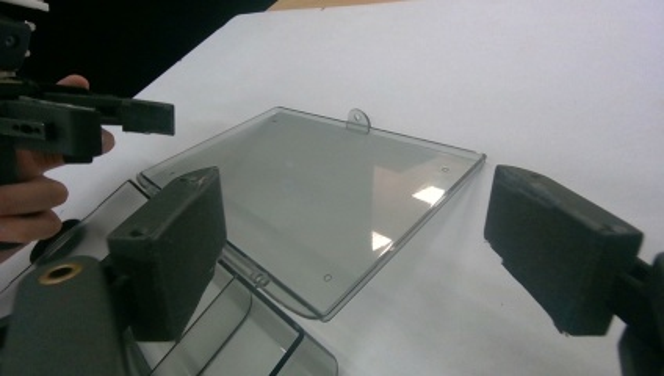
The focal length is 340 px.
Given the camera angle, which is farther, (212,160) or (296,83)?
(296,83)

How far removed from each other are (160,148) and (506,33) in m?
0.319

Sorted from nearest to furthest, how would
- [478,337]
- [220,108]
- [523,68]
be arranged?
[478,337], [523,68], [220,108]

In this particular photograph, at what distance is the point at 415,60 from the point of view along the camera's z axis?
0.269 m

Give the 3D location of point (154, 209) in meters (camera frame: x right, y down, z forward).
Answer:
(-0.040, 0.005, 0.077)

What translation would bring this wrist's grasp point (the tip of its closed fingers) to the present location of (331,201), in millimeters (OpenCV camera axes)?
(-9, -1, 93)

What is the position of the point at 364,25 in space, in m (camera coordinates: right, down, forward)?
(0.034, -0.165, 0.343)

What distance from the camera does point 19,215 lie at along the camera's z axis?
0.211 meters

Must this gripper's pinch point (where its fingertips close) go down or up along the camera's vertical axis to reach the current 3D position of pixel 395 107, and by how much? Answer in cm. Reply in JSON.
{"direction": "up", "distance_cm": 6.6}

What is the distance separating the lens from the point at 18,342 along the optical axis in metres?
0.048

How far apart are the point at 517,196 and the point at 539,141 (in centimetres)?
11.5

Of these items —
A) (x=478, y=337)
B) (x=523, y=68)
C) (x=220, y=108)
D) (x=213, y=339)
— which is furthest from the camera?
(x=220, y=108)

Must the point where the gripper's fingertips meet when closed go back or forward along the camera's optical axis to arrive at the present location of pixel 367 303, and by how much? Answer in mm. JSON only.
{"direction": "forward", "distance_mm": 43}

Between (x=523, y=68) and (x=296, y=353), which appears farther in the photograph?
(x=523, y=68)

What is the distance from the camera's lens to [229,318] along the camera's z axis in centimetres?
17.6

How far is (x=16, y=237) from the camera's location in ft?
0.694

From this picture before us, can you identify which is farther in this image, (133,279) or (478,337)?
(478,337)

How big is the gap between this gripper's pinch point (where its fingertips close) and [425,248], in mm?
65

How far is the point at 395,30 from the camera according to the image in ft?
1.029

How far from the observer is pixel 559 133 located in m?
0.176

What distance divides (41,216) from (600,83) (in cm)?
35.0

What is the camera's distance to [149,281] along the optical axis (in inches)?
2.64

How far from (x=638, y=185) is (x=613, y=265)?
113mm

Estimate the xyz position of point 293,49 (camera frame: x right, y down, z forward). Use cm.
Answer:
(-4.0, -15.3, 37.1)

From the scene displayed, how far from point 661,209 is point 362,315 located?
13.0 cm

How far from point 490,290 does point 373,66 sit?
0.685 ft

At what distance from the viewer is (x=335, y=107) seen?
0.879ft
